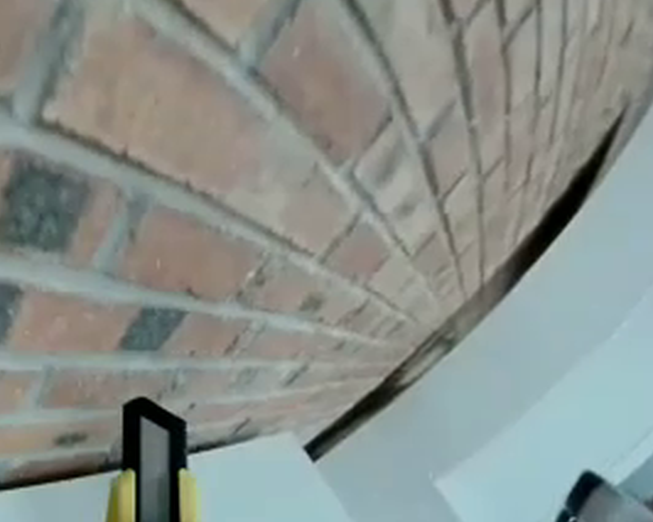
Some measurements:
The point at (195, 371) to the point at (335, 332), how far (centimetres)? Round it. Roughly 22 centimetres in a straight line.
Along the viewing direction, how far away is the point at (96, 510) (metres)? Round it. About 0.22 metres.
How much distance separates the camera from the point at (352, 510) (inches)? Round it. 39 inches.
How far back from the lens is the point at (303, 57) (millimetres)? Approximately 180 millimetres.
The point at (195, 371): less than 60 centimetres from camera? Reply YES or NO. YES.
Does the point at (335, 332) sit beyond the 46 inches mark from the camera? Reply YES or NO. NO.
